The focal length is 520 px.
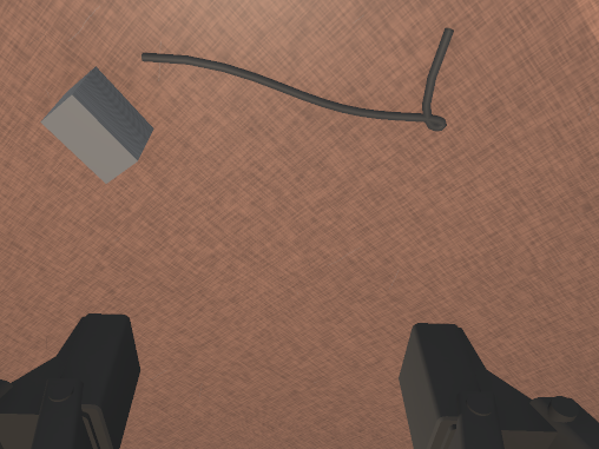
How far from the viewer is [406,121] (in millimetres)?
339

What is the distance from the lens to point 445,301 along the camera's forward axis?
0.434 meters

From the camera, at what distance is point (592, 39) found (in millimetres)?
309

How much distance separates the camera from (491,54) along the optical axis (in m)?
0.314

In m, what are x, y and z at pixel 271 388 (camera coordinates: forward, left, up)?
(0.513, 0.028, -0.163)

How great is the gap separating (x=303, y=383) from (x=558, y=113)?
0.319m

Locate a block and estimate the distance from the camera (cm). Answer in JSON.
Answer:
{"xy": [99, 126], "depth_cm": 29.7}

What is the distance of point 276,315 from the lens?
44.9 centimetres

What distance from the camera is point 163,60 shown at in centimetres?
31.1

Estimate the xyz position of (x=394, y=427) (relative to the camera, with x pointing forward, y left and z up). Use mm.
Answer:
(547, -99, -213)

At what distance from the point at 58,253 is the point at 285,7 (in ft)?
0.859

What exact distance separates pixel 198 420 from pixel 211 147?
0.335 m

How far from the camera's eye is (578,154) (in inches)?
13.86

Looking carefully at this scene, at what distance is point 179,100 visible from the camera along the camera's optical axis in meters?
0.332
